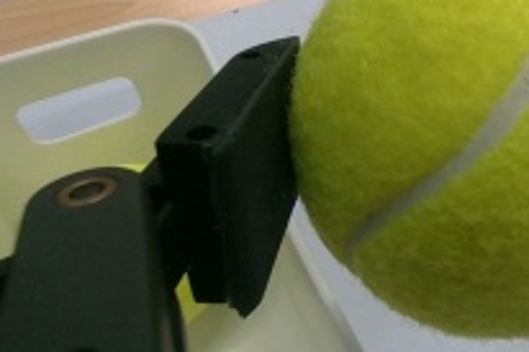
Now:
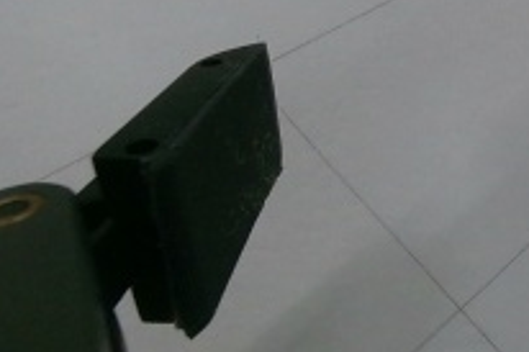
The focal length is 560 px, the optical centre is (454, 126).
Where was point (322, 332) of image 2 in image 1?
out of view
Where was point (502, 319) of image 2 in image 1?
out of view
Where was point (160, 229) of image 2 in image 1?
on the gripper
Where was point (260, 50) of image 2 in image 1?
on the gripper
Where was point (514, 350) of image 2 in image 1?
out of view
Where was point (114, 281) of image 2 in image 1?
on the gripper
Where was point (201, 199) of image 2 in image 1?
on the gripper
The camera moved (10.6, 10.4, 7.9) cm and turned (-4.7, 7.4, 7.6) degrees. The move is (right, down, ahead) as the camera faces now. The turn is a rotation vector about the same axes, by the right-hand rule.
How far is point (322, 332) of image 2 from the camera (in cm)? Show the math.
Match in image 1: out of view, so can't triangulate
Estimated depth ≈ 12.3 cm
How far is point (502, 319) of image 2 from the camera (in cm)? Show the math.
Match in image 1: out of view, so can't triangulate
Estimated depth ≈ 13.1 cm
